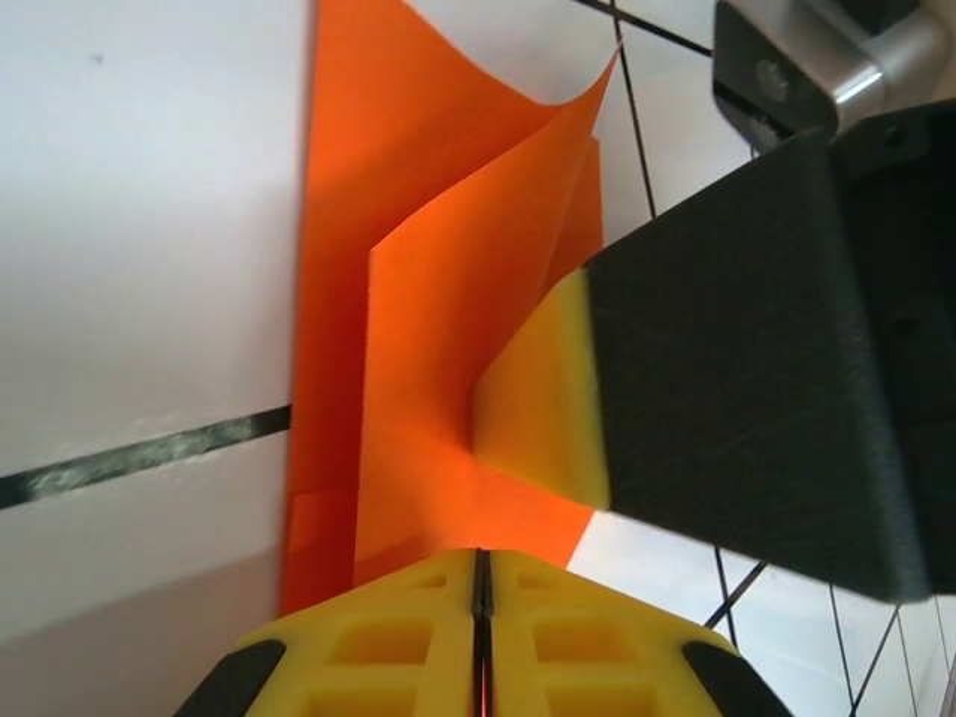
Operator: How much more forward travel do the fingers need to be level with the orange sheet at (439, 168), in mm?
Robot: approximately 65 mm
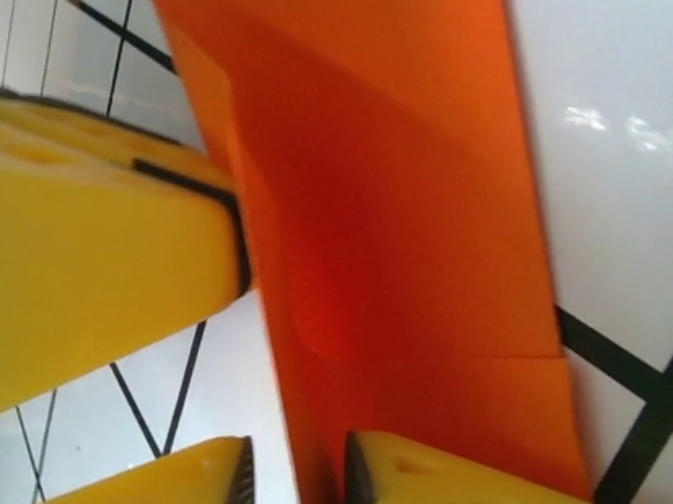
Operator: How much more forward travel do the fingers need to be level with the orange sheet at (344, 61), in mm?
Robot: approximately 49 mm
